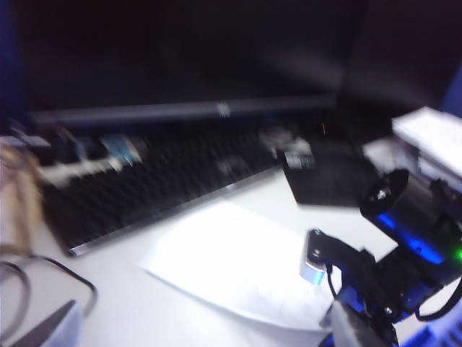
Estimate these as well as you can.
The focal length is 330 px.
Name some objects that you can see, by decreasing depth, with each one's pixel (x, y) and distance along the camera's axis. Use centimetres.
black computer monitor: [406, 55], 76.7 cm
white paper sheet: [229, 256], 50.8 cm
black keyboard: [86, 213], 47.7 cm
black computer monitor: [84, 63], 45.9 cm

